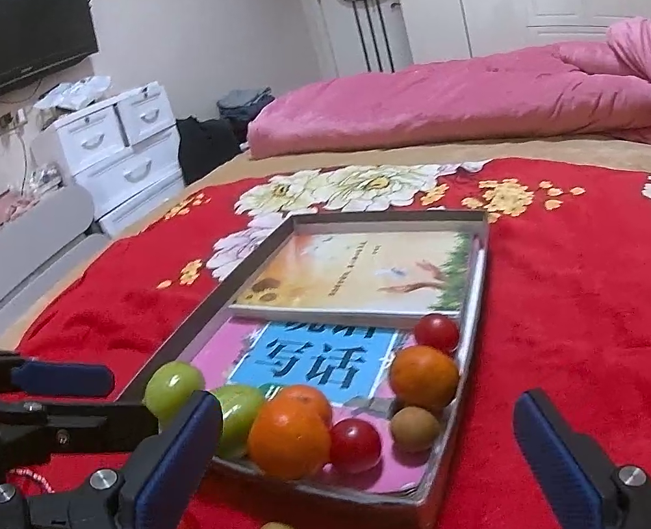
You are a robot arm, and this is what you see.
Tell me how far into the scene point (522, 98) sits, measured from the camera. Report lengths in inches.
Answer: about 24.5 in
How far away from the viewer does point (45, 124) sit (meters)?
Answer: about 1.240 m
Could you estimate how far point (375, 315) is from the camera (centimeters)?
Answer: about 29.6 cm
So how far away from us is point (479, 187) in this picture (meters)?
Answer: about 0.461 m
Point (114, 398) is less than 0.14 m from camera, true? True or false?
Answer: false
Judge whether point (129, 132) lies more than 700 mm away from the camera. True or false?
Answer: true
